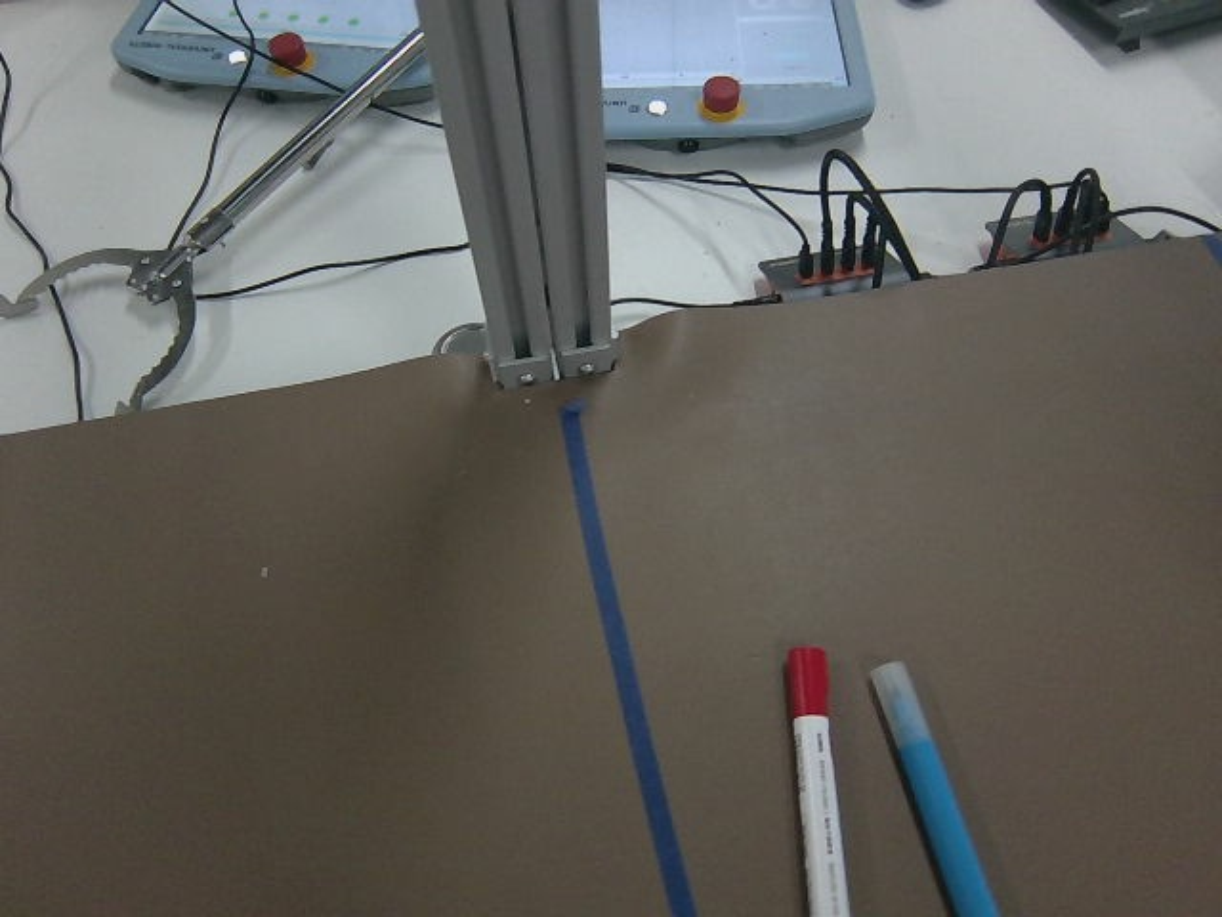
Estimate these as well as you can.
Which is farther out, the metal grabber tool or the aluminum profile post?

The metal grabber tool

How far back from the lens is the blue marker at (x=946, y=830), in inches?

14.2 in

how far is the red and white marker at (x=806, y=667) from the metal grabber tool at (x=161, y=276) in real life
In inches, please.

20.8 in

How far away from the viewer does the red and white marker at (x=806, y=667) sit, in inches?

15.5 in

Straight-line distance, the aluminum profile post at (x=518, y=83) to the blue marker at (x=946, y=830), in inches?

13.3 in

